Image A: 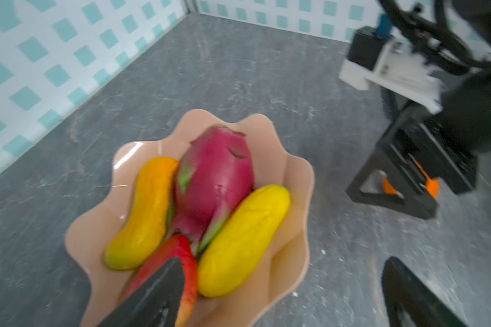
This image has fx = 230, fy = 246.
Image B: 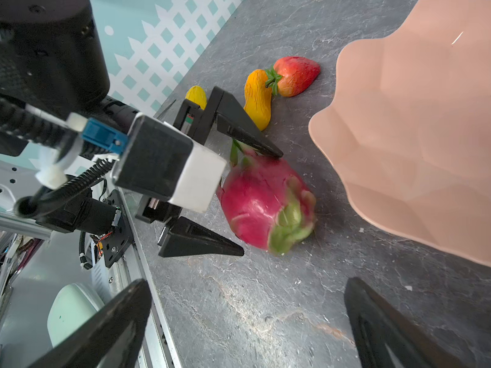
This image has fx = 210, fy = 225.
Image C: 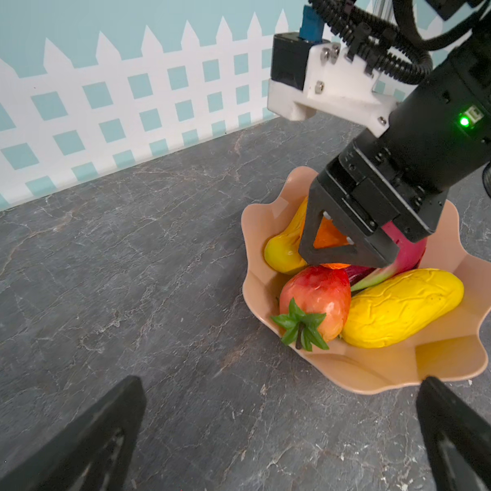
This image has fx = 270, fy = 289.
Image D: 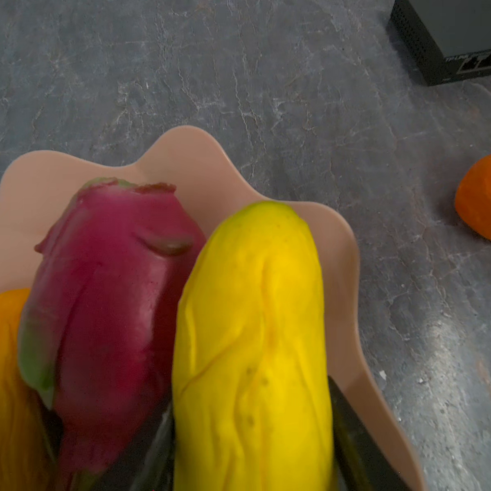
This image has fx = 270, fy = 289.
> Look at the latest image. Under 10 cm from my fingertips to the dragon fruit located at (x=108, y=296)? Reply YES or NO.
YES.
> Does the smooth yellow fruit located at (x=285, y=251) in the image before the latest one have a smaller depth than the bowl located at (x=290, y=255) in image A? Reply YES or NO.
NO.
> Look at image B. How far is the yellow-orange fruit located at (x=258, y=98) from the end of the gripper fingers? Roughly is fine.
Approximately 28 cm.
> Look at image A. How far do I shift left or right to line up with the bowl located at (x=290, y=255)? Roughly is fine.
1 cm to the right.
